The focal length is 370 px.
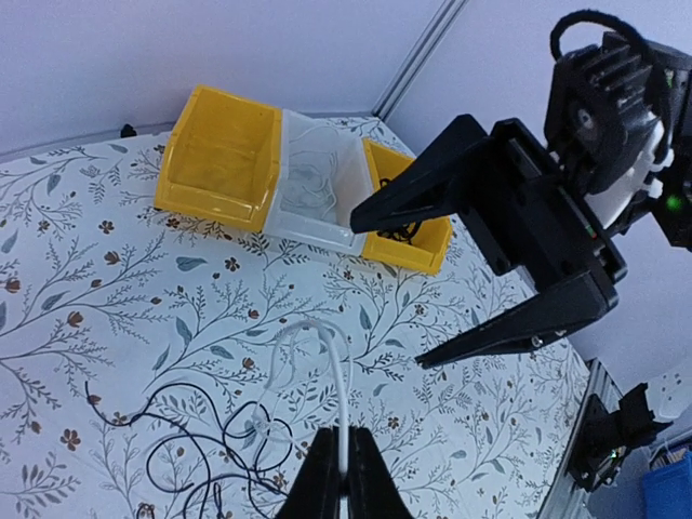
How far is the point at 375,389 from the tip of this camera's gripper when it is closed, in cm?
29.1

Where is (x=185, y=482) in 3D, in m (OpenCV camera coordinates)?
(-0.123, 0.178, 0.232)

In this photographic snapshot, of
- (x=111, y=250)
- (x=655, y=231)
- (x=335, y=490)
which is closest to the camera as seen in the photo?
(x=335, y=490)

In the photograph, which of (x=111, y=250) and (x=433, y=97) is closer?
(x=111, y=250)

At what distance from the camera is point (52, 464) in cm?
18.6

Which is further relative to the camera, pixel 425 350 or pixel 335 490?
pixel 425 350

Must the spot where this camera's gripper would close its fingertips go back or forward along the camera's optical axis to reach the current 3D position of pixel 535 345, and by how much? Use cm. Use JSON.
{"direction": "forward", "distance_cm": 4.8}

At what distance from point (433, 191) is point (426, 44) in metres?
0.660

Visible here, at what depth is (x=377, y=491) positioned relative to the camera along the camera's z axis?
63 millimetres

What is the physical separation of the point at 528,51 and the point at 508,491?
0.725m

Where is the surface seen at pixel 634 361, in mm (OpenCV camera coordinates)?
(603, 222, 576)

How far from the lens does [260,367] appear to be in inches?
12.81

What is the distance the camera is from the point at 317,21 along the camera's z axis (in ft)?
1.625

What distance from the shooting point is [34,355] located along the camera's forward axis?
224 millimetres

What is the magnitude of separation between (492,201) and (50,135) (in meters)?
0.499

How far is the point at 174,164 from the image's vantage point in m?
0.365

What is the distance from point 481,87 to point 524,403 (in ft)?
1.928

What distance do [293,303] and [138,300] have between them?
0.524 feet

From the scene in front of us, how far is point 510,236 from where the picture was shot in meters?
0.182

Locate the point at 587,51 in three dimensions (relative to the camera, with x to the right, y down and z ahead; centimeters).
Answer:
(7.7, -6.4, 8.6)

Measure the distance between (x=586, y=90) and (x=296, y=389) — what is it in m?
0.321

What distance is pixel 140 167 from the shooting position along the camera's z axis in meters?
0.393

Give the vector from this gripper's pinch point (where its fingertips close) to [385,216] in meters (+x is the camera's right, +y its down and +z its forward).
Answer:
(0.020, -0.070, 0.081)

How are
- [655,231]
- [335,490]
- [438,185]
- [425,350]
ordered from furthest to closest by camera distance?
[655,231] > [425,350] > [438,185] > [335,490]

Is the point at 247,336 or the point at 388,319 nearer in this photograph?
the point at 247,336

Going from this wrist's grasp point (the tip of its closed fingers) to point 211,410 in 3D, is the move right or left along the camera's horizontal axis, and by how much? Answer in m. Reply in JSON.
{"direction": "left", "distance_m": 0.111}

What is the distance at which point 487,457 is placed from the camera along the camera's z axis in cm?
37.2
